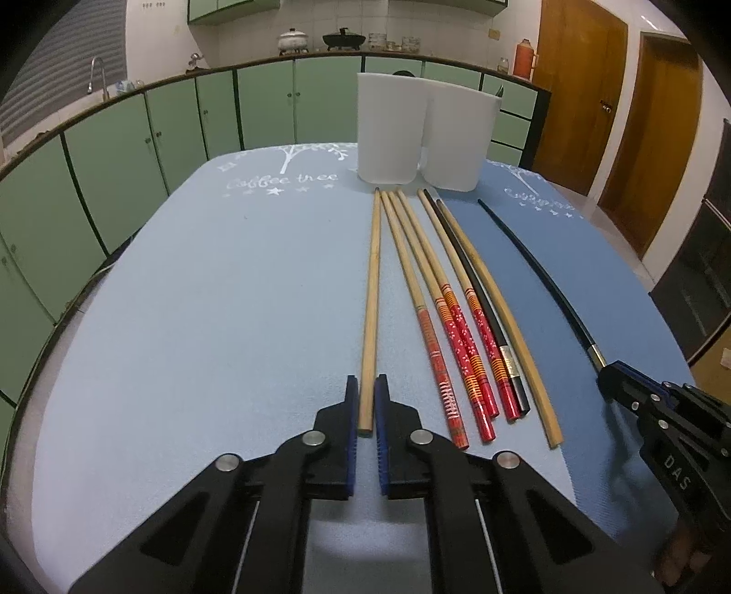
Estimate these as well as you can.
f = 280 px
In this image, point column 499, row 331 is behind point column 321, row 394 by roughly 25mm.
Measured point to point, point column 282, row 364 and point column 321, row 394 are 27mm apart.
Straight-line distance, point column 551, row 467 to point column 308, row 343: 147mm.
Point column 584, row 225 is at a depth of 284mm.
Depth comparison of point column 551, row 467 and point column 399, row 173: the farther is point column 399, row 173.
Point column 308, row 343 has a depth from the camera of 148mm.
